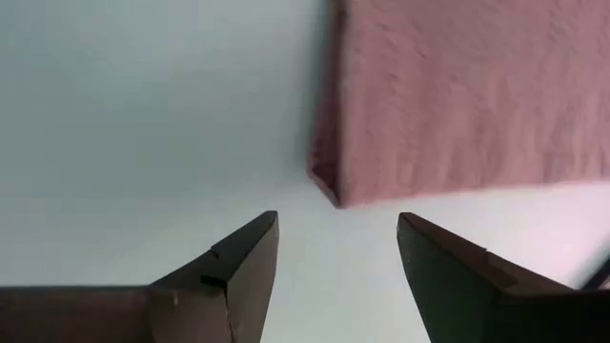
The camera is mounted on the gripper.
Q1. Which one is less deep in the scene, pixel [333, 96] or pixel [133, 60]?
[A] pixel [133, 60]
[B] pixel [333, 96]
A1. [A] pixel [133, 60]

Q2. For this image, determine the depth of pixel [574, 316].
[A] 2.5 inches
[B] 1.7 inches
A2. [B] 1.7 inches

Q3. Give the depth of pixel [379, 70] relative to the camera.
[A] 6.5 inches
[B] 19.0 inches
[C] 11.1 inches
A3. [A] 6.5 inches

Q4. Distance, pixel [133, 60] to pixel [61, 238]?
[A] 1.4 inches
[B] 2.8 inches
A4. [B] 2.8 inches

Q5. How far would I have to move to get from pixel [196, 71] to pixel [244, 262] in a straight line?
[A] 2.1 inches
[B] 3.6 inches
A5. [B] 3.6 inches

